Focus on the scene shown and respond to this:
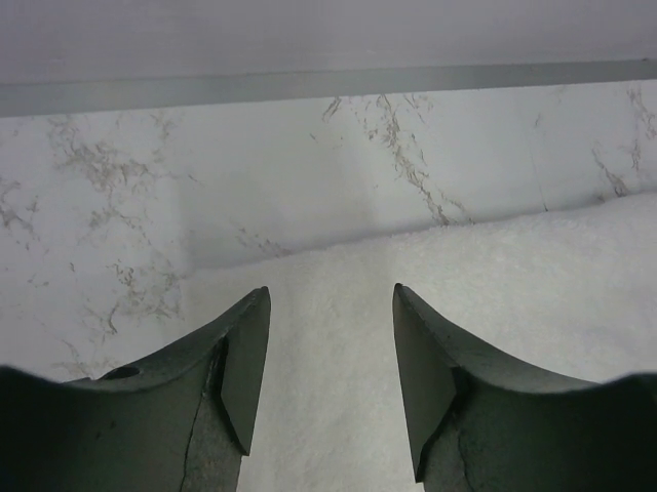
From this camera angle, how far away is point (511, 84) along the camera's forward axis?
28.6 centimetres

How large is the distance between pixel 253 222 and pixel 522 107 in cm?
20.5

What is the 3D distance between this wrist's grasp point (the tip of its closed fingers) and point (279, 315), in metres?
0.067

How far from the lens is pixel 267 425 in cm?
20.2

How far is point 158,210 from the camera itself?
0.204 meters

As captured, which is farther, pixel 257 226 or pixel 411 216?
pixel 411 216

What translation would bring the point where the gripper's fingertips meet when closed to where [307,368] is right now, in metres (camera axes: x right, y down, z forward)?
(-0.012, 0.044, 0.060)

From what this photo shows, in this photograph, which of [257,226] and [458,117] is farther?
[458,117]

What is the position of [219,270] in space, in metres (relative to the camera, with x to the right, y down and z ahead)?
(-0.059, 0.012, 0.208)

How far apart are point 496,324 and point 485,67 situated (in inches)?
7.16

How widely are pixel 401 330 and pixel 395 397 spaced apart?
9.5 centimetres

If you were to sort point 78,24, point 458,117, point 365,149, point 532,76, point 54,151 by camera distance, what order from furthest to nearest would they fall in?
point 532,76
point 458,117
point 365,149
point 54,151
point 78,24

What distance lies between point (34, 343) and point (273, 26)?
187 millimetres

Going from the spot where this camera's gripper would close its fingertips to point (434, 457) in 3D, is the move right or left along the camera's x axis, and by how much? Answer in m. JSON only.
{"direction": "right", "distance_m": 0.024}

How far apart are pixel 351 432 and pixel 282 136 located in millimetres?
165

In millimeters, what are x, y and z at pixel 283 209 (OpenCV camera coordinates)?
(-28, -21, 222)

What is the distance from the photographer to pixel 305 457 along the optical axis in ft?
0.669

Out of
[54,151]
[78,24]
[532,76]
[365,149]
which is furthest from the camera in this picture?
[532,76]

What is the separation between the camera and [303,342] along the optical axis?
210 mm

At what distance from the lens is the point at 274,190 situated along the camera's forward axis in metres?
0.222

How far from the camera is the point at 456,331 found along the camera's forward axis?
10.1 centimetres

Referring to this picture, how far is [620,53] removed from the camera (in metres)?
0.317

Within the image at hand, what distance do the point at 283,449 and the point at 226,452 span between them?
0.410 feet

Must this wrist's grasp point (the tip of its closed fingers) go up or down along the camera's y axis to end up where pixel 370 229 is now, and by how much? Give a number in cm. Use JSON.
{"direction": "up", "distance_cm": 2.9}

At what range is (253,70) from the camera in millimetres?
231

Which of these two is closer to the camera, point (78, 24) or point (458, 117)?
point (78, 24)

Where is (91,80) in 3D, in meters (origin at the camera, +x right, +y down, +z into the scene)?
(-0.127, -0.087, 0.208)
